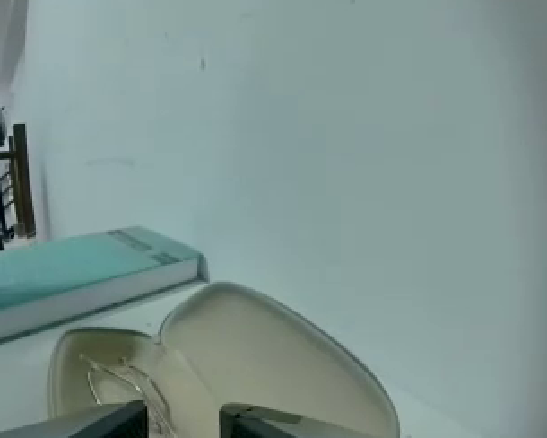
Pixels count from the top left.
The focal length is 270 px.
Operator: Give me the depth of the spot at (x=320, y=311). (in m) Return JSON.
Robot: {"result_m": 0.23}
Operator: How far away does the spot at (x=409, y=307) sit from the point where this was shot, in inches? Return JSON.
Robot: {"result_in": 7}
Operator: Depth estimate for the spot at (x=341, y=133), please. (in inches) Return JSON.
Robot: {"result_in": 8}
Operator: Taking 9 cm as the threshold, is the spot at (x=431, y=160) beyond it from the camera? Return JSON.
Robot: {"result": true}
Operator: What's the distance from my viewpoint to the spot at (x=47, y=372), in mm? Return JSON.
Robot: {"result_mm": 120}
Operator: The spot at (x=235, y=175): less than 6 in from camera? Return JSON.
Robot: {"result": false}
